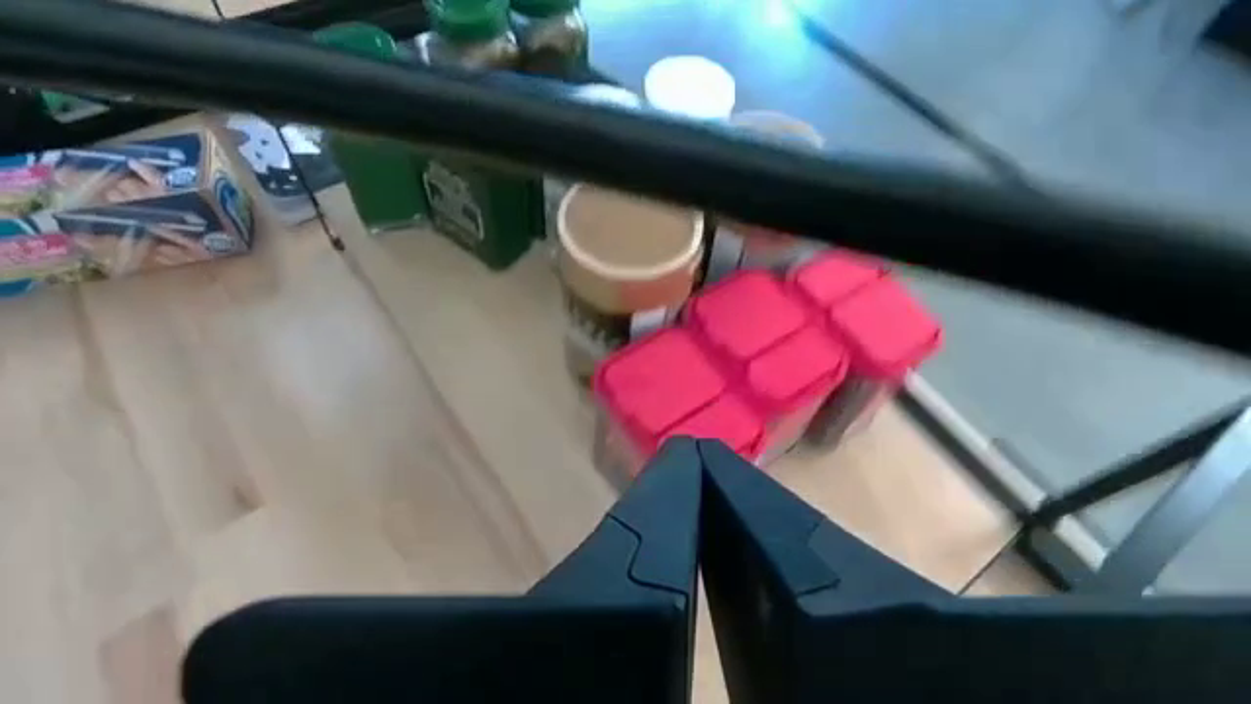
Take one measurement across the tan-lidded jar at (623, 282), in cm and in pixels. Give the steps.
Real size ≈ 5.4 cm
Endpoints: (561, 282), (692, 282)
Size in the image = 692 - 561 = 131 px
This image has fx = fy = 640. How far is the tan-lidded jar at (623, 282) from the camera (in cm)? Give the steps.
Depth = focal length · real size / size in the image = 640 · 5.4 / 131 = 26.4 cm
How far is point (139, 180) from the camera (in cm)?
37.3
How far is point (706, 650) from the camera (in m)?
0.275
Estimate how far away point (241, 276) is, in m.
0.414
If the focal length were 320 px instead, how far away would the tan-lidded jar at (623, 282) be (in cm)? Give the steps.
Depth = focal length · real size / size in the image = 320 · 5.4 / 131 = 13.2 cm
